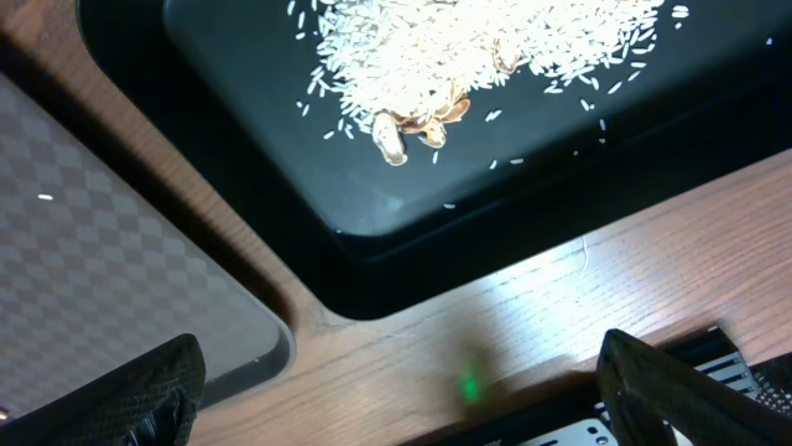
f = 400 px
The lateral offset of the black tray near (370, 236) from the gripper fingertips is 1.3 centimeters left.
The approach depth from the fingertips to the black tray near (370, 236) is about 13.8 centimeters.
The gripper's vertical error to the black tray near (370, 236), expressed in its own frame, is 3.4 centimeters down.
